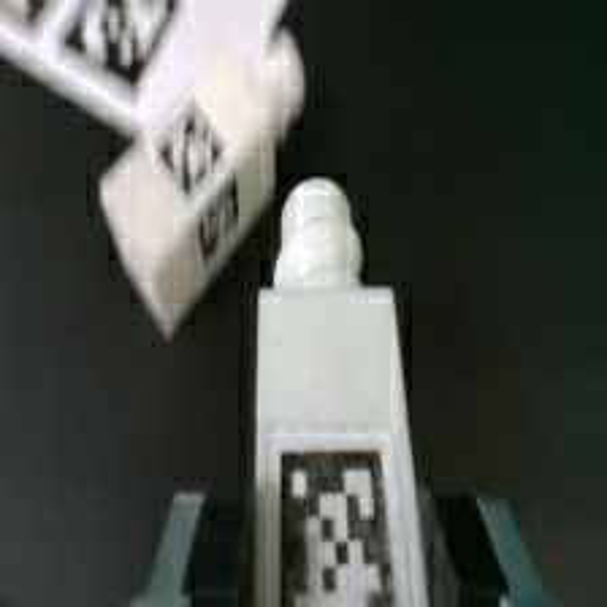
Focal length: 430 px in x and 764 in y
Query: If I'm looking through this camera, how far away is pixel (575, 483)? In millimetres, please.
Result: 171 mm
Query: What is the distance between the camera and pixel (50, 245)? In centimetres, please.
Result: 18.5 cm
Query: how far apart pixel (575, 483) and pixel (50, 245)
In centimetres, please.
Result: 22.5 cm
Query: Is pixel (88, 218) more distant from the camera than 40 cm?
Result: No
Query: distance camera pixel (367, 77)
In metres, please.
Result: 0.222 m
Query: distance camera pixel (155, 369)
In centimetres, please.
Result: 17.3 cm
